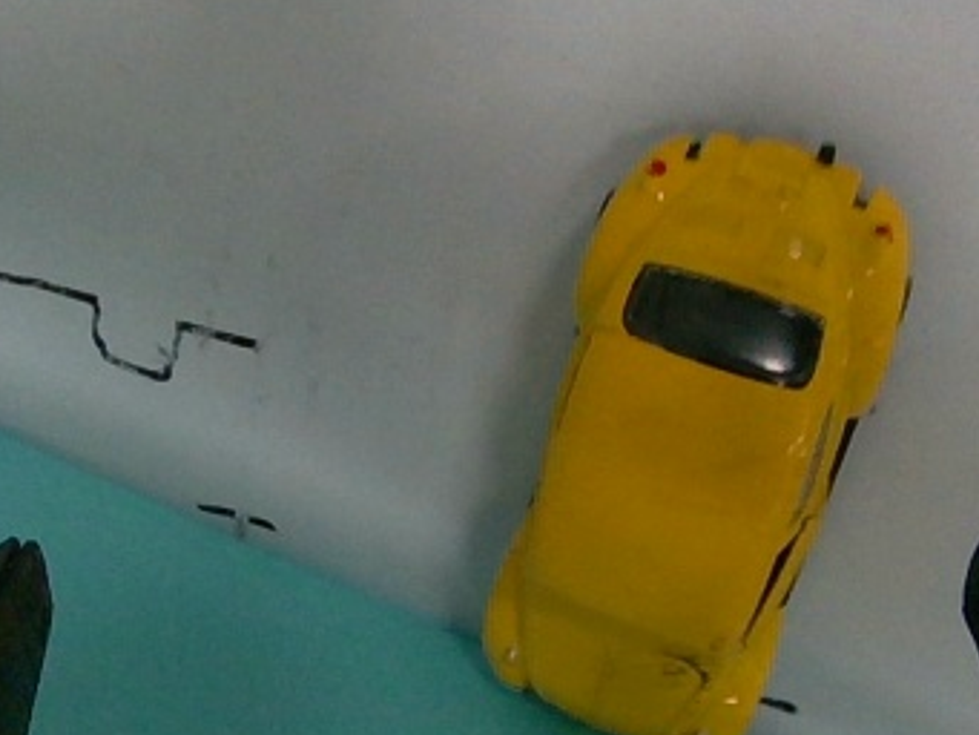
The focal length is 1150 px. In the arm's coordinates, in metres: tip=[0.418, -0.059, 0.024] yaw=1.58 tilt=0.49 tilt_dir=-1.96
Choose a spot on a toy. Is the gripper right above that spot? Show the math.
Toy: pixel (713, 434)
Going straight down, the gripper lands at: (657, 325)
Error right in the picture ≈ 0.010 m
Error up in the picture ≈ -0.013 m
Picture right, in the arm's axes = (cos(yaw), sin(yaw)) = (cos(1.58), sin(1.58)) = (-0.009, 1.000)
Picture up, in the arm's axes = (-sin(yaw), cos(yaw)) = (-1.000, -0.009)
Move = error right * picture right + error up * picture up = 0.010 * (-0.009, 1.000) + (-0.013) * (-1.000, -0.009) = (0.013, 0.010) m
Target = tip + move = (0.418, -0.059) + (0.013, 0.010) = (0.431, -0.049) m
Distance to move = sqrt(0.013^2 + 0.010^2) = 0.016 m
Lined up (within 0.02 m)? 0.016 < 0.02, so yes
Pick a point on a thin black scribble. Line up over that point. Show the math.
Thin black scribble: pixel (99, 340)
Going straight down, the gripper lands at: (657, 325)
Error right in the picture ≈ -0.120 m
Error up in the picture ≈ -0.035 m
Picture right, in the arm's axes = (cos(yaw), sin(yaw)) = (cos(1.58), sin(1.58)) = (-0.009, 1.000)
Picture up, in the arm's axes = (-sin(yaw), cos(yaw)) = (-1.000, -0.009)
Move = error right * picture right + error up * picture up = -0.120 * (-0.009, 1.000) + (-0.035) * (-1.000, -0.009) = (0.036, -0.120) m
Target = tip + move = (0.418, -0.059) + (0.036, -0.120) = (0.454, -0.179) m
Distance to move = sqrt(0.036^2 + (-0.120)^2) = 0.125 m
Already lined up (within 0.02 m)? 0.125 >= 0.02, so no
